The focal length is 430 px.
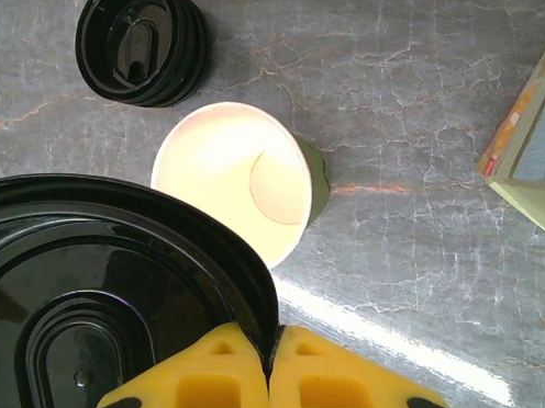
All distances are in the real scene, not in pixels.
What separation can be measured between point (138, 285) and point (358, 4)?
0.263 metres

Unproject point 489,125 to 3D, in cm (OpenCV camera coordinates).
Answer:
(13.7, -5.0, 26.9)

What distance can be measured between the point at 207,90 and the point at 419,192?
17.7 centimetres

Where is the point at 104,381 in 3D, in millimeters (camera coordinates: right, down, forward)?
(-38, 40, 97)

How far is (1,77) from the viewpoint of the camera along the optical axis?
0.412 metres

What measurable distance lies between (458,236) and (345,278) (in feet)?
0.268

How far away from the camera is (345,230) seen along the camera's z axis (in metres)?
0.307

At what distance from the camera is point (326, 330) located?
318 mm

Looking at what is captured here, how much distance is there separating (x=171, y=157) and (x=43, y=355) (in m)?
0.147

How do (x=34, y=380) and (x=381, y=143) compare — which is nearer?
(x=34, y=380)

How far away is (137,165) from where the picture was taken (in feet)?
1.195

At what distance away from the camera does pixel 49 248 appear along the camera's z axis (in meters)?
0.094

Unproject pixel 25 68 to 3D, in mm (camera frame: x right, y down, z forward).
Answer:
(-235, -129, 400)

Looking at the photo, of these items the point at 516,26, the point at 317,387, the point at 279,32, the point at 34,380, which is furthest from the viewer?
the point at 279,32

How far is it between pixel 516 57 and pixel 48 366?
0.288m

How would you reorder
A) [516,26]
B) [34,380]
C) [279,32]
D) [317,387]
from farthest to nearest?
[279,32] → [516,26] → [34,380] → [317,387]

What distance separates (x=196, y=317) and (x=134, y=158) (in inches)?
11.56

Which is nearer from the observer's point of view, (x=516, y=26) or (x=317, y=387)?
(x=317, y=387)

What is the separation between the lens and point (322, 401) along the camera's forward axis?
0.239ft

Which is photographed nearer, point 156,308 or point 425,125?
point 156,308

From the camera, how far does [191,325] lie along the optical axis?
9.7cm

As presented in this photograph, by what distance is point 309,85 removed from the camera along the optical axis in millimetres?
307

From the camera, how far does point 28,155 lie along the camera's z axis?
1.338ft
